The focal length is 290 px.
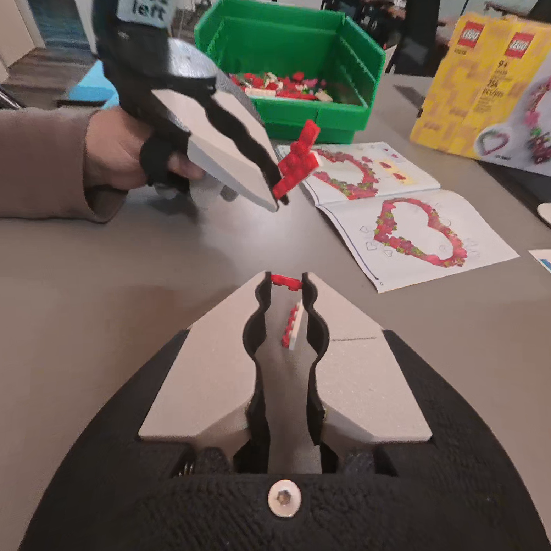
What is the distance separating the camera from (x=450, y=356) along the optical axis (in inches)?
7.56

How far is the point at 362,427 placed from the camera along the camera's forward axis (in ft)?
0.20

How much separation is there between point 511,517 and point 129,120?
28.3 cm

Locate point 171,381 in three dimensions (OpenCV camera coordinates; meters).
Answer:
(-0.028, 0.029, 0.076)

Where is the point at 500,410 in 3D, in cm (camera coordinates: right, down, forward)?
(14.3, 8.6, 16.7)

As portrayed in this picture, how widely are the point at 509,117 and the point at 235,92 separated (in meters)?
0.37

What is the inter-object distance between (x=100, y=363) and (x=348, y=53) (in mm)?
531

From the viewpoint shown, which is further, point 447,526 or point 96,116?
point 96,116

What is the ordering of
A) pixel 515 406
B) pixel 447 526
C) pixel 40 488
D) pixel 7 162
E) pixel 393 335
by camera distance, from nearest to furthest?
pixel 447 526, pixel 393 335, pixel 40 488, pixel 515 406, pixel 7 162

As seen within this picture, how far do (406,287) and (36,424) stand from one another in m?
0.26

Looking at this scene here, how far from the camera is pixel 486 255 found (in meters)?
0.27

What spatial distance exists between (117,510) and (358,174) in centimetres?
37.3

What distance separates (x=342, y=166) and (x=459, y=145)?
0.633ft

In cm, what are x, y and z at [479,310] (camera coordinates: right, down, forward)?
(16.7, 3.0, 22.3)

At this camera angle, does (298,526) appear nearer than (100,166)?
Yes

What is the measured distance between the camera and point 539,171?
0.40 metres

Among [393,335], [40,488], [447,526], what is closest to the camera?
[447,526]

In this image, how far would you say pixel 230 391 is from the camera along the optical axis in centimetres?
7.3

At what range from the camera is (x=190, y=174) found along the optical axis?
207 millimetres

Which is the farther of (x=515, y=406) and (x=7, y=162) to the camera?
(x=7, y=162)

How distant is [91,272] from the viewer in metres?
0.22

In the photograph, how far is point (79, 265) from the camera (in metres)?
0.23

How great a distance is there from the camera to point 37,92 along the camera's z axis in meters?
2.48
